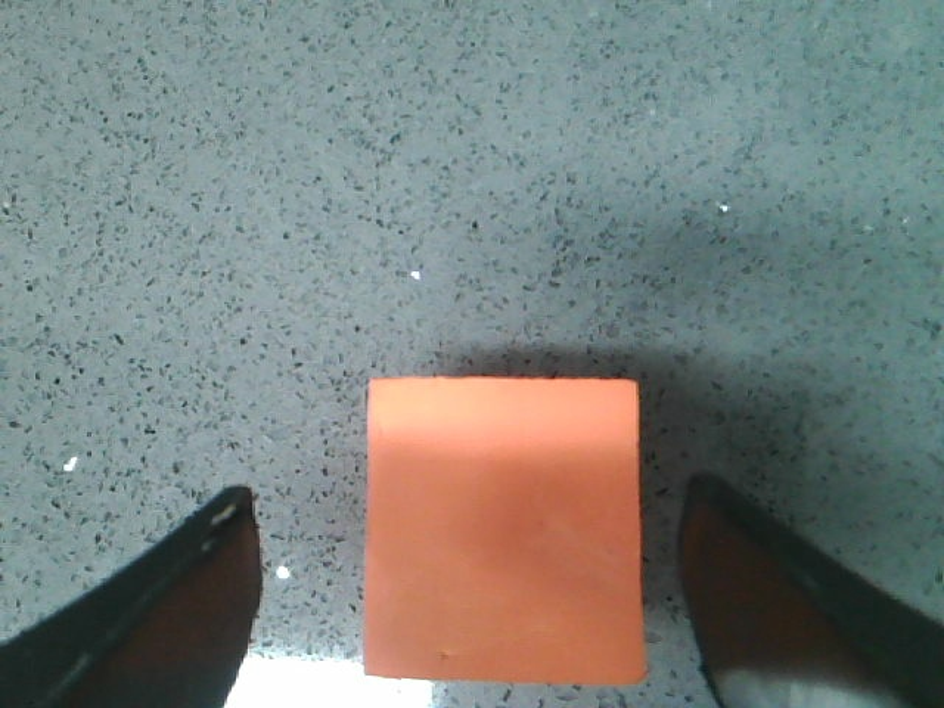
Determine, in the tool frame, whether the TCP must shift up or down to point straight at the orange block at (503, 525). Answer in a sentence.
In the tool frame, pointing straight at the orange block at (503, 525) requires the gripper to move down.
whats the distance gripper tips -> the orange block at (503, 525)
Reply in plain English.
Straight-line range from the fingertips to the orange block at (503, 525): 0.04 m.
